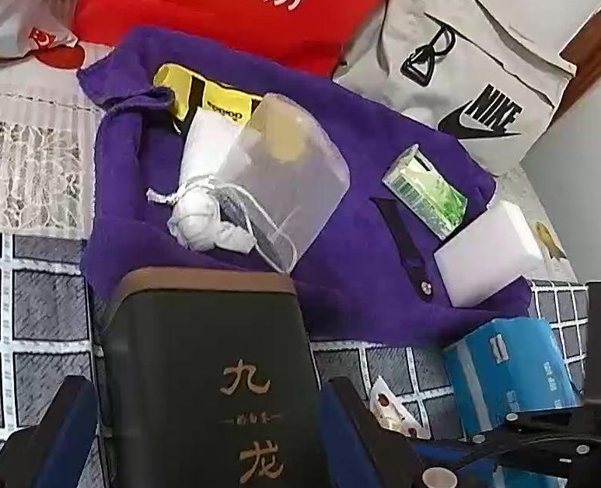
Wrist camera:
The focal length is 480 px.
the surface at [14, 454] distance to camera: 7.2 centimeters.
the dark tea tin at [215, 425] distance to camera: 15.9 centimeters.
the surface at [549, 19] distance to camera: 62.1 centimeters.
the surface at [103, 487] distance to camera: 17.1 centimeters.
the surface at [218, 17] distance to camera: 33.4 centimeters.
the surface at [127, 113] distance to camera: 24.7 centimeters.
